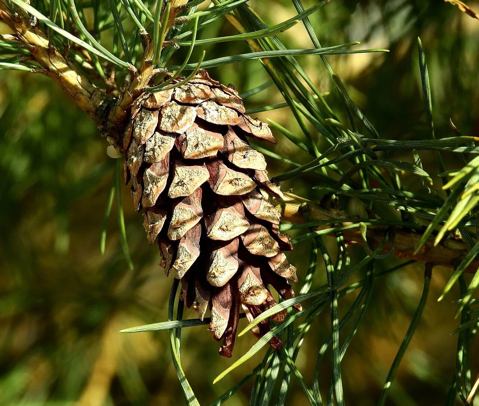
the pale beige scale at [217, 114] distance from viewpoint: 0.131 m.
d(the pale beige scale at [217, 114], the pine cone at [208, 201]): 0.017 m.
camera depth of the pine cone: 0.132 m.
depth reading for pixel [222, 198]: 0.130 m.
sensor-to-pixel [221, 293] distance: 0.129 m.
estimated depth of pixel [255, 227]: 0.131 m.
